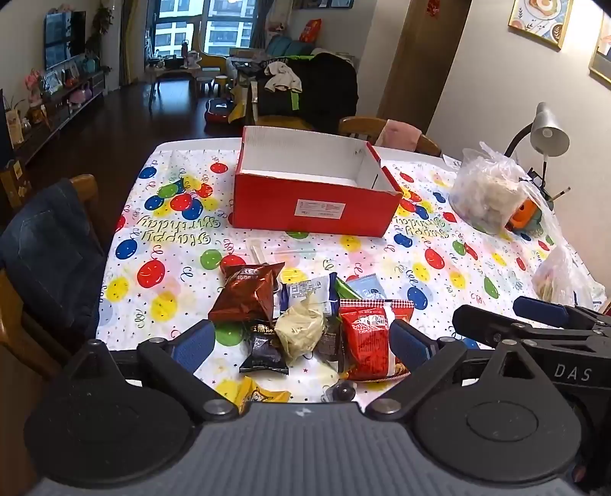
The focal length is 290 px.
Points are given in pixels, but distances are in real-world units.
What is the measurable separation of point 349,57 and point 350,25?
38.0 cm

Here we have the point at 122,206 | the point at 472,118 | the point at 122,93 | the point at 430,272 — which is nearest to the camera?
the point at 430,272

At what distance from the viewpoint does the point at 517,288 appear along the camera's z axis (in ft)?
1.696

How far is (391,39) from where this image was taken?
178.5cm

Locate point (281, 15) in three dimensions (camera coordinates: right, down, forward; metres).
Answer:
(-0.335, -3.821, 3.386)

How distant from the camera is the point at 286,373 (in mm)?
311

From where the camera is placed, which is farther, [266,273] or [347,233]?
[347,233]

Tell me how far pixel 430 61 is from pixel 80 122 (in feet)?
12.618

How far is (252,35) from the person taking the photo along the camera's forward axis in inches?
147.70

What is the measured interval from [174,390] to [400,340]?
97 mm

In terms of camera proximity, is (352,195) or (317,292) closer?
(317,292)

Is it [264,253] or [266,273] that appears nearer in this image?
[266,273]

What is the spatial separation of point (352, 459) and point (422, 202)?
0.715m

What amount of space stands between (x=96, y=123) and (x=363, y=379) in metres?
3.547

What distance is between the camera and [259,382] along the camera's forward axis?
0.308m

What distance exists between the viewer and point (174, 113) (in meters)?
2.672

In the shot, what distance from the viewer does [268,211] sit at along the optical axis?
1.526ft

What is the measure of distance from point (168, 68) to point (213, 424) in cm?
368.1

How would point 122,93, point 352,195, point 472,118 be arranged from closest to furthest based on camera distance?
point 352,195 → point 472,118 → point 122,93

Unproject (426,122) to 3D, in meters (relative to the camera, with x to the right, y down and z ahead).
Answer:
(1.304, -1.381, 2.574)

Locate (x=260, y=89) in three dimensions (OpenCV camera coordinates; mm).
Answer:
(-304, -1194, 1818)

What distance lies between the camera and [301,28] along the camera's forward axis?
2957 mm

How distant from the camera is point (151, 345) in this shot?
87mm
